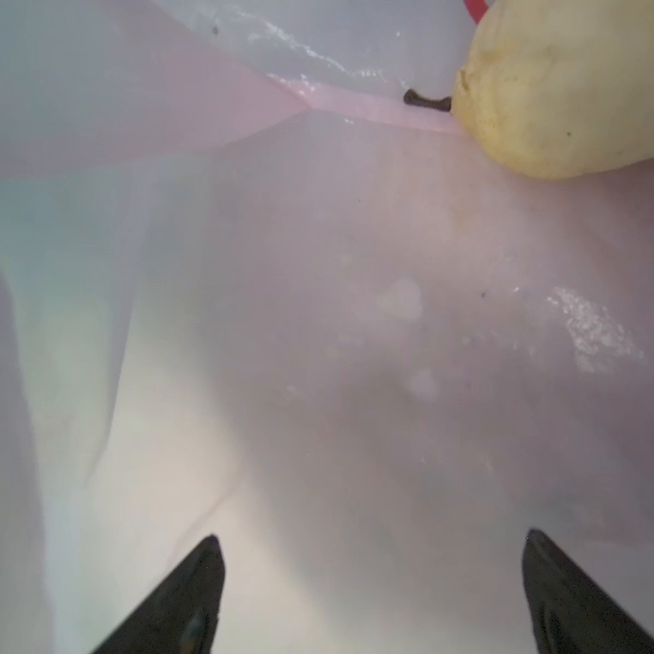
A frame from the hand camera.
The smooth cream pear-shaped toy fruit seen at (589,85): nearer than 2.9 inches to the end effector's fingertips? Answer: No
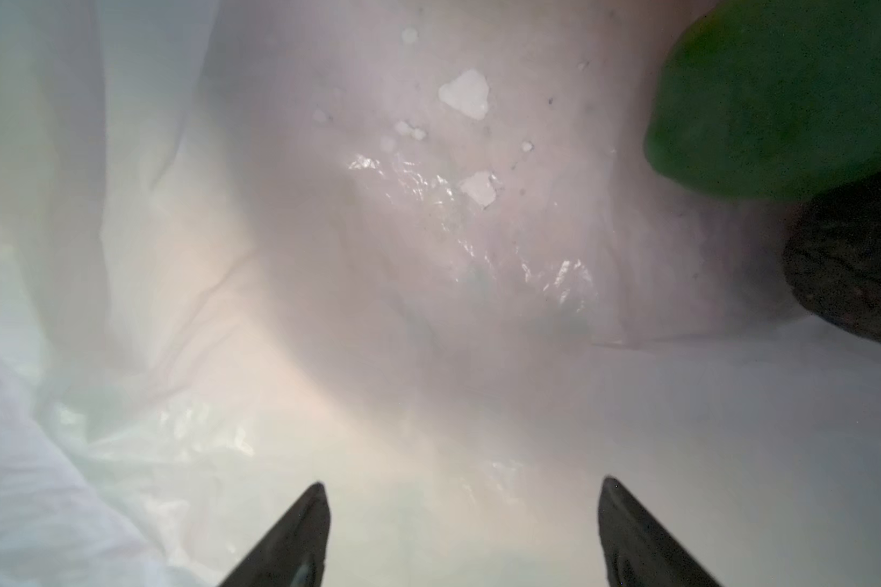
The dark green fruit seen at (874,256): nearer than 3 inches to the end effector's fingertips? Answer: No
